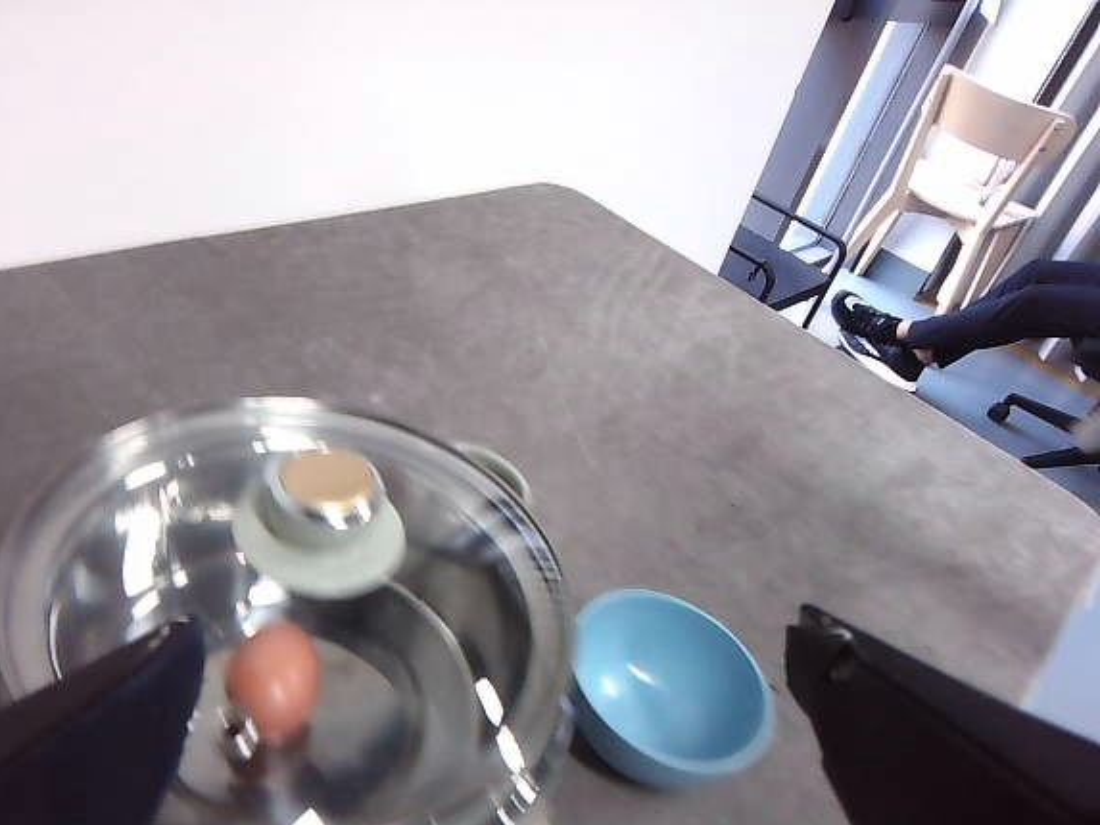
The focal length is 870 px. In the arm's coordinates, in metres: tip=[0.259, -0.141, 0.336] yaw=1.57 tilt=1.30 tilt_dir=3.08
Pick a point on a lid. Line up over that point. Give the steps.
Lid: at (143, 557)
Spot straight below the gripper: below the image
Gap right in the image ≈ -0.128 m
Gap up in the image ≈ 0.217 m
Image right, in the arm's axes = (cos(yaw), sin(yaw)) = (cos(1.57), sin(1.57)) = (0.001, 1.000)
Image up, in the arm's axes = (-sin(yaw), cos(yaw)) = (-1.000, 0.001)
Move = gap right × image right + gap up × image up = -0.128 × (0.001, 1.000) + 0.217 × (-1.000, 0.001) = (-0.217, -0.128) m
Goal = tip + move = (0.259, -0.141) + (-0.217, -0.128) = (0.042, -0.269) m
Length of the move = √((-0.217)² + (-0.128)²) = 0.252 m
Lined up already (within 0.02 m)? 0.252 ≥ 0.02, so no
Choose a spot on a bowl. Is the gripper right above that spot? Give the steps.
Bowl: at (669, 687)
Spot straight below the gripper: below the image
Gap right in the image ≈ 0.169 m
Gap up in the image ≈ 0.255 m
Image right, in the arm's axes = (cos(yaw), sin(yaw)) = (cos(1.57), sin(1.57)) = (0.001, 1.000)
Image up, in the arm's axes = (-sin(yaw), cos(yaw)) = (-1.000, 0.001)
Move = gap right × image right + gap up × image up = 0.169 × (0.001, 1.000) + 0.255 × (-1.000, 0.001) = (-0.255, 0.169) m
Goal = tip + move = (0.259, -0.141) + (-0.255, 0.169) = (0.004, 0.028) m
Length of the move = √((-0.255)² + 0.169²) = 0.306 m
Lined up (within 0.02 m)? 0.306 ≥ 0.02, so no
